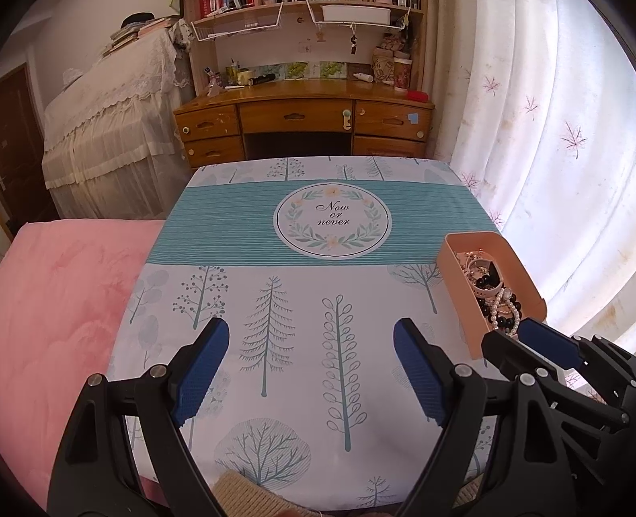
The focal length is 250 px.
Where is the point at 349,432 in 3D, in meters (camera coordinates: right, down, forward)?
(0.033, 0.180, 0.207)

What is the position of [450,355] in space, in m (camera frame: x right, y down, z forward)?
(0.163, 0.119, 0.256)

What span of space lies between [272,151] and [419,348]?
1134mm

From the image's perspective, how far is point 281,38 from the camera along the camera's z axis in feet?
3.305

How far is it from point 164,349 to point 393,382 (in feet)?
0.934

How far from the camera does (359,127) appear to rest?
933 millimetres

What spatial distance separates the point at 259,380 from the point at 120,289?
48.5cm

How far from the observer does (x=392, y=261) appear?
35.6cm

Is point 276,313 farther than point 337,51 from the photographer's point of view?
No

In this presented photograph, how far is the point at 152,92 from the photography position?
82.6 cm

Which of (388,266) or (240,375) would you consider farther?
(388,266)

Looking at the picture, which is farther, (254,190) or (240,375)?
(254,190)

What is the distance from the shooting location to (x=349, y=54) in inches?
42.12

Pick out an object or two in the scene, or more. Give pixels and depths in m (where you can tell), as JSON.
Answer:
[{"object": "pink blanket", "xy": [57, 303]}, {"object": "tray", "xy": [515, 267], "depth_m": 0.295}, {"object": "white flowered curtain", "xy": [560, 158]}, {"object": "wooden desk", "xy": [302, 114], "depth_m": 0.911}]

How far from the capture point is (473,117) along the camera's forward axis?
21.98 inches

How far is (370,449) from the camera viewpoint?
0.193 meters

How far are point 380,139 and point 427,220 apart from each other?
0.713 m

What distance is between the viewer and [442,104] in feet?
2.526
